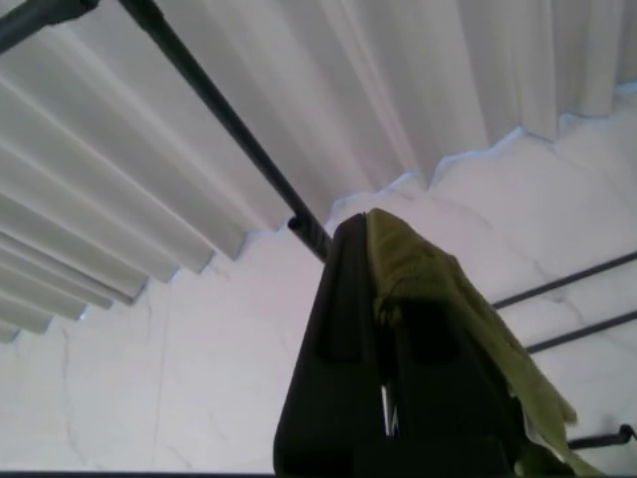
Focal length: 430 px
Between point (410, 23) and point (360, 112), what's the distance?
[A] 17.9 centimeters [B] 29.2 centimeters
B
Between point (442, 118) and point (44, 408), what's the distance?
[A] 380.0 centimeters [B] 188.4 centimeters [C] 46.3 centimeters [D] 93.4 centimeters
B
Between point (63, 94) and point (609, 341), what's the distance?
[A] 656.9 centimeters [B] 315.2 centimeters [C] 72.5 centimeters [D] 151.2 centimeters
D
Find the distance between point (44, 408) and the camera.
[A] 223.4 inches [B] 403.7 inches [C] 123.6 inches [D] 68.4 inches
D
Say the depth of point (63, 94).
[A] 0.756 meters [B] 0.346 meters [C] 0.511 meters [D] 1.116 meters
D
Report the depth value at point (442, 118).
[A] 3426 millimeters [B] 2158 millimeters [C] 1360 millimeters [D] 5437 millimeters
C
